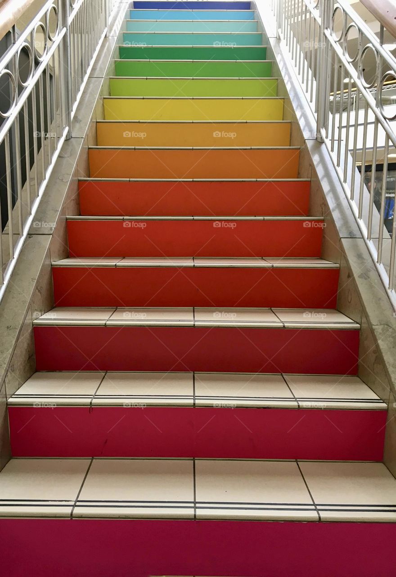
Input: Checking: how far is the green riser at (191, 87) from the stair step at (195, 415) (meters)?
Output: around 2.2 metres
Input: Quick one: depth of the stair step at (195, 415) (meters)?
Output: around 2.1 metres
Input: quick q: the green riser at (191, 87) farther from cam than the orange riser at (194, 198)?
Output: yes
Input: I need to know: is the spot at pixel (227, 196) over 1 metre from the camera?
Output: yes
